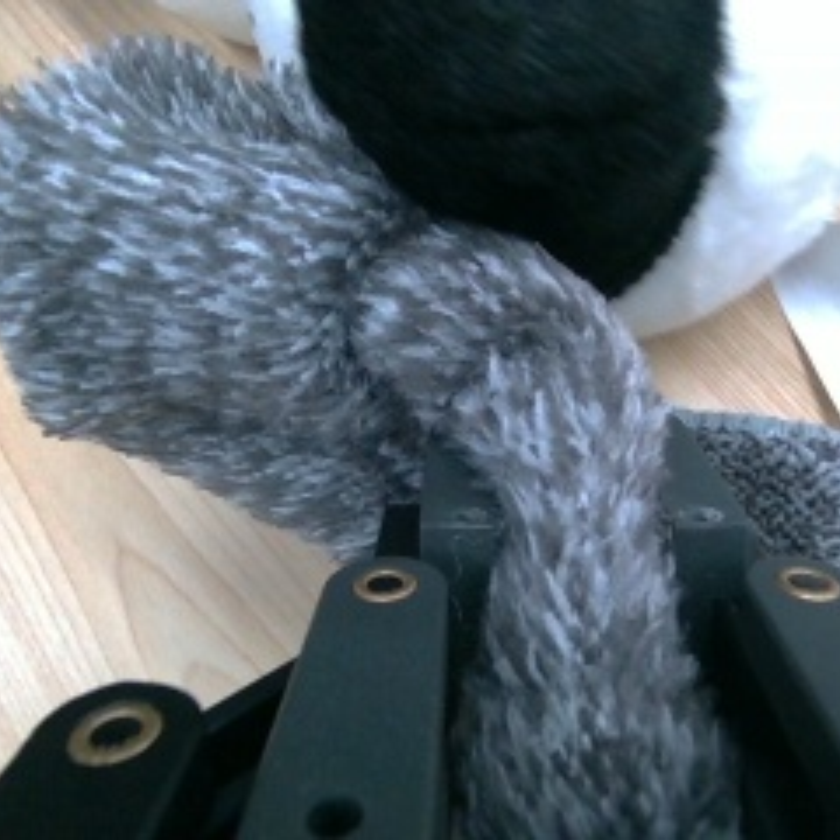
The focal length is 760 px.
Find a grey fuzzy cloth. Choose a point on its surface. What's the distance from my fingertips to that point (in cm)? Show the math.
Where the fingertips would meet: pixel (547, 478), depth: about 11.2 cm
Grey fuzzy cloth: pixel (257, 323), depth: about 9.2 cm
Ahead = object depth - fingertip depth = 9.2 - 11.2 = -2.0 cm
Right of the fingertips: about -3.7 cm
Down from the fingertips: about -2.0 cm
Total distance = sqrt(ahead^2 + right^2 + down^2) = sqrt((-2.0)^2 + (-3.7)^2 + (-2.0)^2) = 4.7 cm
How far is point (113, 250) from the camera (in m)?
0.091
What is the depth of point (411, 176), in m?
0.089
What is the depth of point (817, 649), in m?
0.063
